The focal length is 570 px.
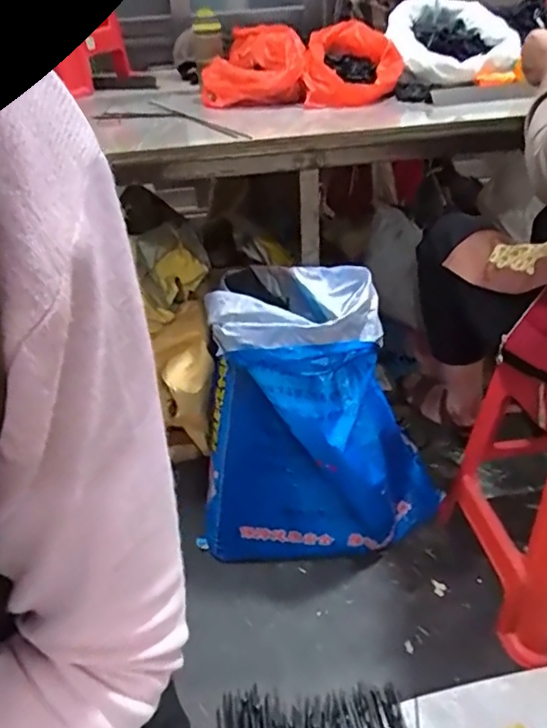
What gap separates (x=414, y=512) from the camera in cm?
117.1

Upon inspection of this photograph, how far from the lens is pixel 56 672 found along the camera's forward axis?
0.946 feet

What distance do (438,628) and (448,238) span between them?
2.286 feet

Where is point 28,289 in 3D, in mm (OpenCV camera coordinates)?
(-70, -21, 163)

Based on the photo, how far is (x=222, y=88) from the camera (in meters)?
1.237

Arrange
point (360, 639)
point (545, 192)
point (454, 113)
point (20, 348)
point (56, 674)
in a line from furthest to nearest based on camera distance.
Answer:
point (454, 113)
point (360, 639)
point (545, 192)
point (56, 674)
point (20, 348)

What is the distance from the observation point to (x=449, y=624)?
39.82 inches

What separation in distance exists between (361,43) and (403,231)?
0.429 metres

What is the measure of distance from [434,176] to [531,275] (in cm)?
63.4

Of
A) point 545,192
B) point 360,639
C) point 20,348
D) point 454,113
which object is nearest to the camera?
point 20,348

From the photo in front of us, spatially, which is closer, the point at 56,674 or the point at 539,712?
the point at 56,674

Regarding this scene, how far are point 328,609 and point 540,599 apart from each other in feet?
1.198

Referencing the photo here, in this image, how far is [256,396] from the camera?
1056mm

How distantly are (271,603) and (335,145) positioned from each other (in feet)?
2.805

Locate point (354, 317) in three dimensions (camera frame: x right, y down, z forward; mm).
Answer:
(134, -77, 945)

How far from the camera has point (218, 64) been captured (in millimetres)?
1238

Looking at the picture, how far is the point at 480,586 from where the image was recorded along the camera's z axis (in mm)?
1055

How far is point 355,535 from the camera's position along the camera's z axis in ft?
3.707

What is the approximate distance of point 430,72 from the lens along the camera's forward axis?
1206mm

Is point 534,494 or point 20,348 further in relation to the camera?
point 534,494

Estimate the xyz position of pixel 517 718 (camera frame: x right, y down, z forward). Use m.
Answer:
(0.370, 0.539, 0.866)

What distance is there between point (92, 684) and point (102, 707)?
0.038 feet
